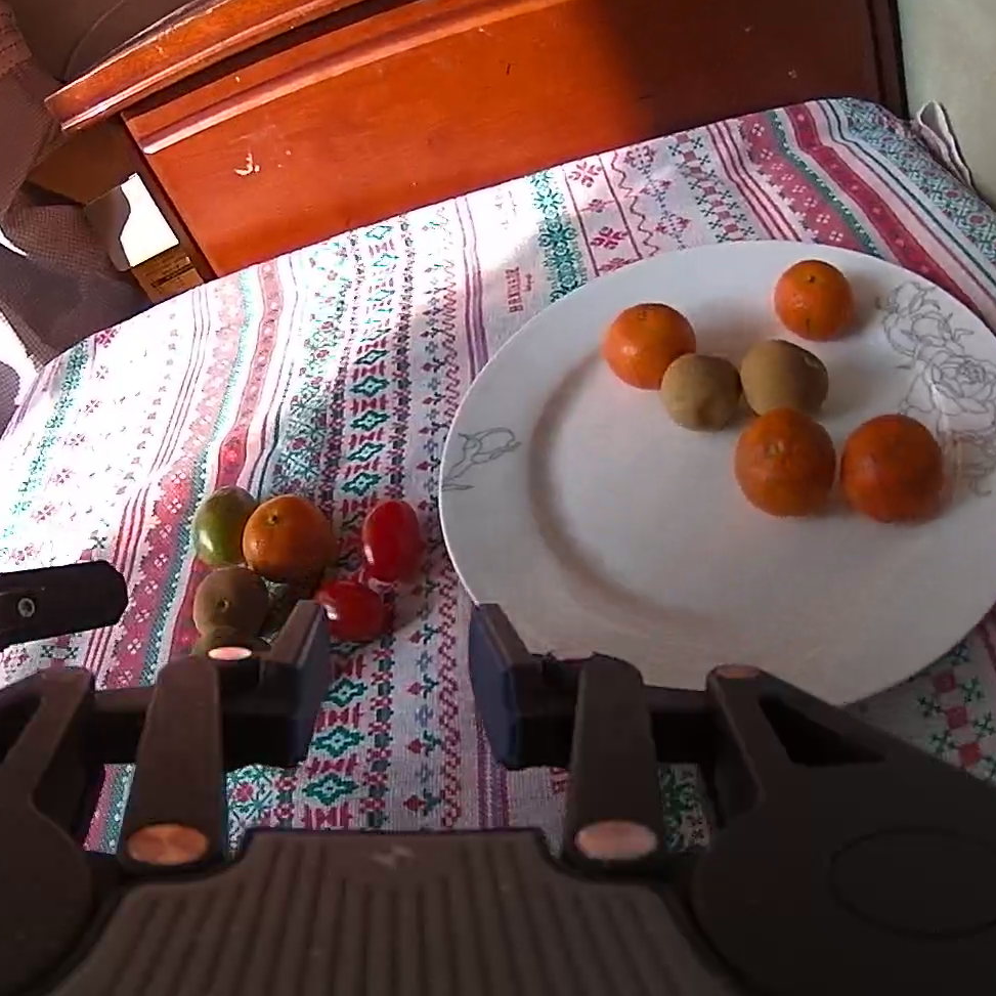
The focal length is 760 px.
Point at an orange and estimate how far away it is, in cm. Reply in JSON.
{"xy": [785, 458], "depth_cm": 19.5}
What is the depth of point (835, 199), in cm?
30.0
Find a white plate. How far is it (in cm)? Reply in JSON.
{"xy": [608, 527], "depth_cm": 23.4}
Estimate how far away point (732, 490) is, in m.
0.223
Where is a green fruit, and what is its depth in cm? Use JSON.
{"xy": [227, 509], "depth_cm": 29.0}
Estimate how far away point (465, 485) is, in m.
0.258
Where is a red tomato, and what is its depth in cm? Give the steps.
Location: (392, 540)
Endpoints: (382, 502), (400, 581)
Span in the image = sqrt((400 - 382)^2 + (581 - 502)^2) = 81 px
Physical span ≈ 2.8 cm
Distance = focal length * physical span / span in the image = 760 * 2.8 / 81 = 26.3 cm
